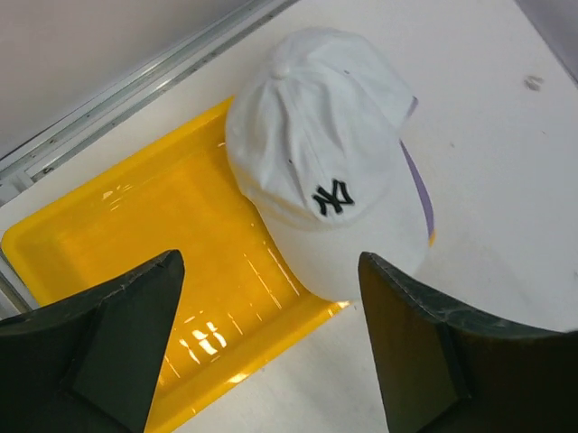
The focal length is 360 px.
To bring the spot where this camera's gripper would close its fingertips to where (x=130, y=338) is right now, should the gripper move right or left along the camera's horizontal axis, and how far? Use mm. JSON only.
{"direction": "left", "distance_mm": 37}

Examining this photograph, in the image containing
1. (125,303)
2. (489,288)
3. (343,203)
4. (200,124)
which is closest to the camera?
(125,303)

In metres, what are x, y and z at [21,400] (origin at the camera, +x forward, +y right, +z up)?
(0.062, -0.046, -0.032)

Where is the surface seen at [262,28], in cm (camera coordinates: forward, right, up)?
(43.7, -2.5, 23.8)

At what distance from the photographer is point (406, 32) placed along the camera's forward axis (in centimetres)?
46.3

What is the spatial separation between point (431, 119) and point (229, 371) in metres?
0.39

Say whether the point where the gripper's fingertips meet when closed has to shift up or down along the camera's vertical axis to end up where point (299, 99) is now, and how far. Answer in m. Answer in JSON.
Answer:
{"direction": "up", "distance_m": 0.116}

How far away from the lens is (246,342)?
0.39 meters

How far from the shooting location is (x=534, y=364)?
47 millimetres

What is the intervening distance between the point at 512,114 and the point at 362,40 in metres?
0.29

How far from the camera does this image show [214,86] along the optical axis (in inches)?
16.76

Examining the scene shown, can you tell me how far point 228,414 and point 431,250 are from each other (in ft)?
1.04

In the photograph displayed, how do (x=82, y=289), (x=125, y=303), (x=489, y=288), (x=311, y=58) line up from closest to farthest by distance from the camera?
1. (x=125, y=303)
2. (x=311, y=58)
3. (x=82, y=289)
4. (x=489, y=288)

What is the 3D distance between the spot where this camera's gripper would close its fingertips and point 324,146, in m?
0.17

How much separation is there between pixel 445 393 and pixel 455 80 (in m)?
0.50

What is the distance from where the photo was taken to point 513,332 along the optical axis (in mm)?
65

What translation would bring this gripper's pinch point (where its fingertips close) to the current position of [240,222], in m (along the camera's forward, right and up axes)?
(0.268, -0.043, 0.014)

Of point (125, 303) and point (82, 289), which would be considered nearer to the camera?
point (125, 303)

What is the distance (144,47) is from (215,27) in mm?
92

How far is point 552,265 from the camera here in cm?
47.4

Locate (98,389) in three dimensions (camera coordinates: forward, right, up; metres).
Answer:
(0.083, -0.044, -0.040)

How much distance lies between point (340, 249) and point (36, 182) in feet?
1.13

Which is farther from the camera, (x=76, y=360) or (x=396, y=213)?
(x=396, y=213)

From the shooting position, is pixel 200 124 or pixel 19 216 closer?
pixel 200 124

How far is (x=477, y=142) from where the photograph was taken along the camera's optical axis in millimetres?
469

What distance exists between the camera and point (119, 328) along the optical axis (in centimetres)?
9.3

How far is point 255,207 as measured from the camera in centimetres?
42.0
